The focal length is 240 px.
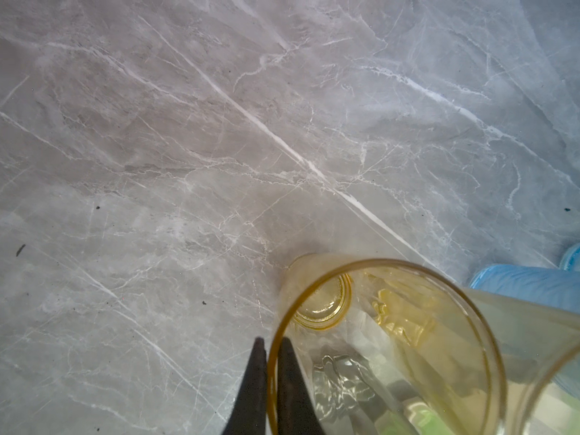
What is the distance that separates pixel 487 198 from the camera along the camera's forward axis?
242mm

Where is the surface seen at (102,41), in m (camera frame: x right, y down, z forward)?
(-0.177, -0.155, 0.214)

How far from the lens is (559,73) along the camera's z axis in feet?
0.820

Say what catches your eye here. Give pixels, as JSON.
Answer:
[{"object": "pale yellow glass", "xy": [385, 339]}]

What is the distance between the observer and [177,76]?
22.0 centimetres

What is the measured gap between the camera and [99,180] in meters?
0.212

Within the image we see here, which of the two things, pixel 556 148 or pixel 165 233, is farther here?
pixel 556 148

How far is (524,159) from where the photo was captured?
245 millimetres

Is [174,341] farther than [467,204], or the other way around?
[467,204]

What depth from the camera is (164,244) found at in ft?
0.709

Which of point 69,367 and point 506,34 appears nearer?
point 69,367

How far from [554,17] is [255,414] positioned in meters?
0.393

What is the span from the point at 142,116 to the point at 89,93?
2.10 inches

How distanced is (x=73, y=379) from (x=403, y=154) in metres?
0.357

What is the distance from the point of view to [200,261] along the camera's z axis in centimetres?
21.9

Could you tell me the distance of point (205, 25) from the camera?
22.3 cm

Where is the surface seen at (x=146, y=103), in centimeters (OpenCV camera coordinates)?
(-13.4, -10.0, 21.7)

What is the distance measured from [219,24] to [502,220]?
31.5 cm
